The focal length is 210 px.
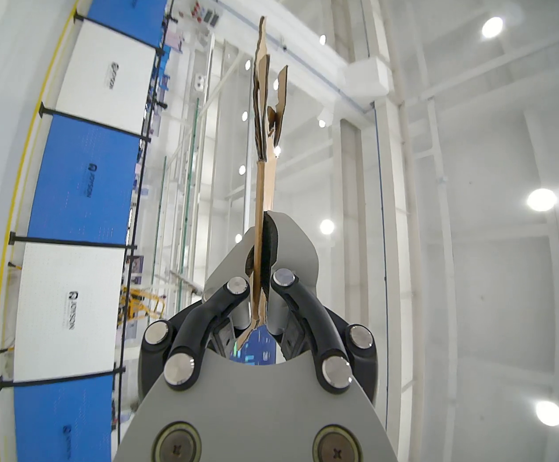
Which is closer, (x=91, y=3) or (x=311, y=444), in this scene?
(x=311, y=444)

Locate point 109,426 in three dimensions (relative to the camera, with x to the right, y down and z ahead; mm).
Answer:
(-1953, 2263, 2189)

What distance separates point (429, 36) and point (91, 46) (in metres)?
4.468

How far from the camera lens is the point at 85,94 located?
2084mm

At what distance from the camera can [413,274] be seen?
313.4 centimetres

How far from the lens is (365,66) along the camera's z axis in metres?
3.018

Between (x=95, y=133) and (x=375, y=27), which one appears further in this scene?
(x=375, y=27)

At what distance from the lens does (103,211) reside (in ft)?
7.358

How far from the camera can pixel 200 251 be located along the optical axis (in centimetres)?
408.6

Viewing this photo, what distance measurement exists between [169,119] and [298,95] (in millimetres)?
2475

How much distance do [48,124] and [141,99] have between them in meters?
1.021

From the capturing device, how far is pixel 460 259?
9.102ft

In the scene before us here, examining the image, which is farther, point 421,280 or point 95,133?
point 421,280

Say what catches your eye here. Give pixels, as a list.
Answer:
- carton (264, 182)

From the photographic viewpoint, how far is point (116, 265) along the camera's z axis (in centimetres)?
233.2

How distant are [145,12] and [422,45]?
12.591 feet

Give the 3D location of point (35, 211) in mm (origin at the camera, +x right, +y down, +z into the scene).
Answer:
(-2469, -186, 1873)

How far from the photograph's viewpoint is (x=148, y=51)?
2.473 metres
